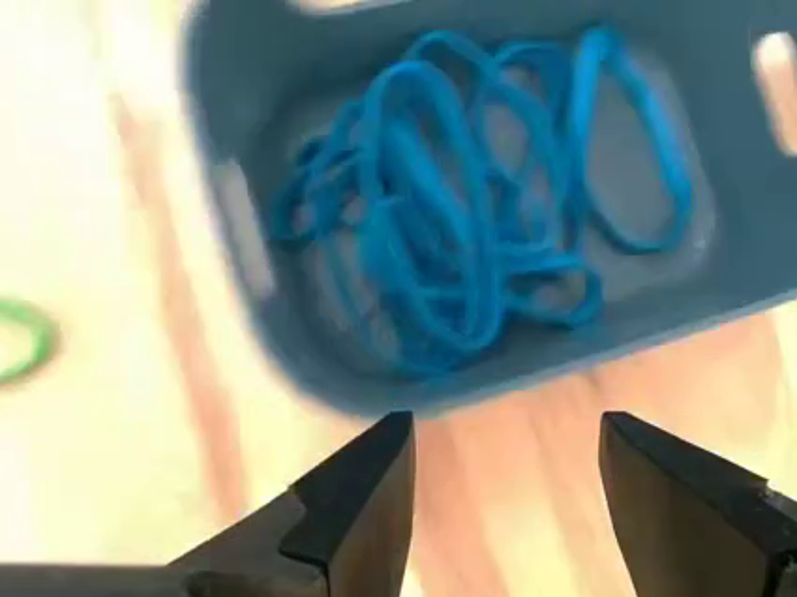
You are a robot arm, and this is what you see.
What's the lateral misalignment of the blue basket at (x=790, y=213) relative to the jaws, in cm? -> right by 8.3
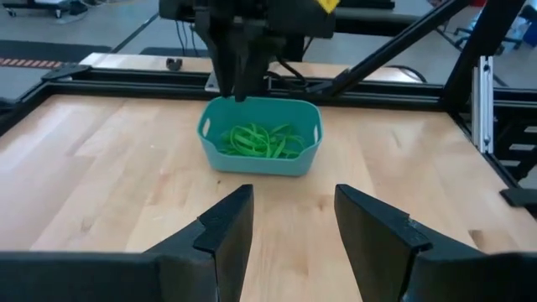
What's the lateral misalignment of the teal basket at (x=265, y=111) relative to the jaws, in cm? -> left by 1.9
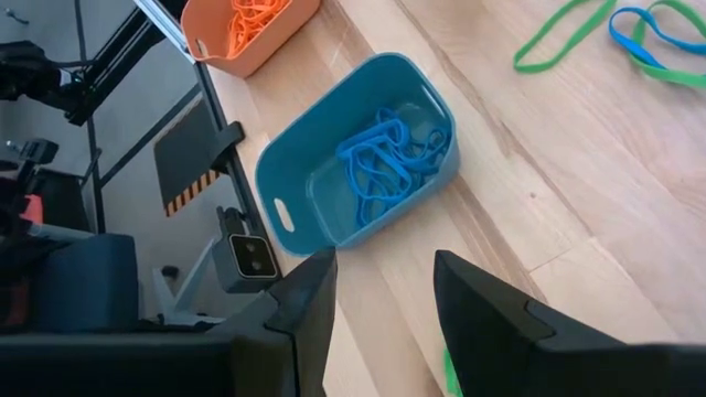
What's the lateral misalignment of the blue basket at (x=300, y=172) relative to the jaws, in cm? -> left by 5.9
